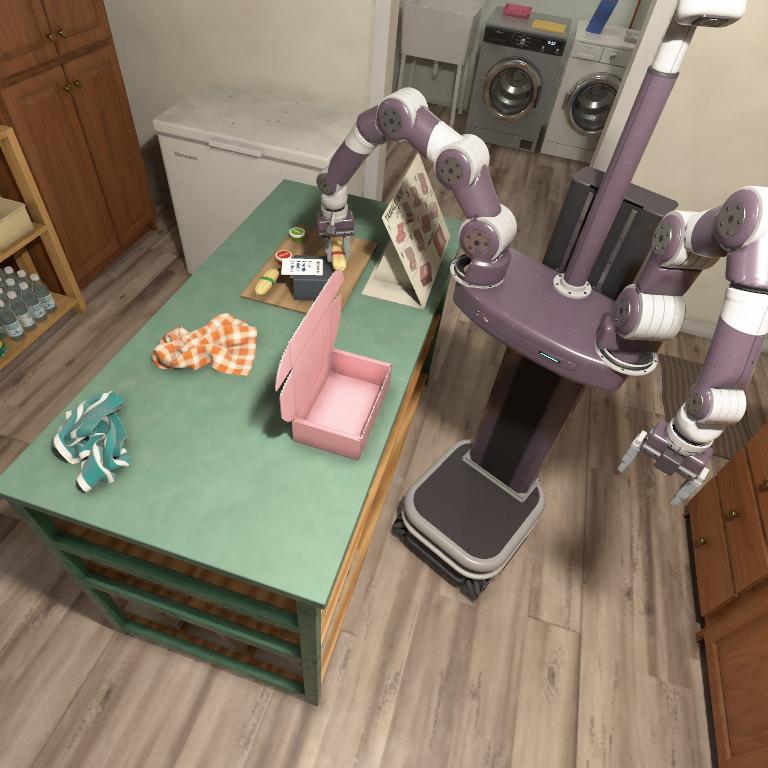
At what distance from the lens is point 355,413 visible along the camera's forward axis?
4.165ft

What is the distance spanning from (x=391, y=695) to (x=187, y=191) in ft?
7.461

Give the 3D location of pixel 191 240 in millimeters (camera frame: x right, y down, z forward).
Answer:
(-985, -734, 2716)

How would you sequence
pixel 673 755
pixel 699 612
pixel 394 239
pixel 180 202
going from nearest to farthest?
pixel 394 239, pixel 673 755, pixel 699 612, pixel 180 202

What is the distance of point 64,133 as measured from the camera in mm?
2330

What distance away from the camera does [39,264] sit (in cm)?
259.9

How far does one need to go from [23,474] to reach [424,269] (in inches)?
44.50

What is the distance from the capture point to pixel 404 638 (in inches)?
69.05

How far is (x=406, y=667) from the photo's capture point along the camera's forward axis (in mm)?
1695

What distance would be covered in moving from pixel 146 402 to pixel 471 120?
13.281 ft

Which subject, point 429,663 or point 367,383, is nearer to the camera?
point 367,383

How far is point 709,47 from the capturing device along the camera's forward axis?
209.6 cm

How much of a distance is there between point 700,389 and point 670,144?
6.717 ft

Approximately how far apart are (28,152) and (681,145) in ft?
9.163

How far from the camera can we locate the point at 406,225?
151.5cm

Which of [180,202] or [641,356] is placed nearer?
[641,356]

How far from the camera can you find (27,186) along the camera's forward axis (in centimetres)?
216.6

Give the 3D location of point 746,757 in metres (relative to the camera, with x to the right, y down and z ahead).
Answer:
(0.948, 0.976, 1.388)

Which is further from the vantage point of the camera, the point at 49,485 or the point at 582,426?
the point at 582,426

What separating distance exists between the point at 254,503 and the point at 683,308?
2.993 feet

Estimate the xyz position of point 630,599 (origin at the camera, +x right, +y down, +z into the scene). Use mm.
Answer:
(887, 776, 1911)

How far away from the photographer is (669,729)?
5.385 feet

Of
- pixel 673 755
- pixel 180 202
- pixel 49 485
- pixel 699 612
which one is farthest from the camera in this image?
pixel 180 202
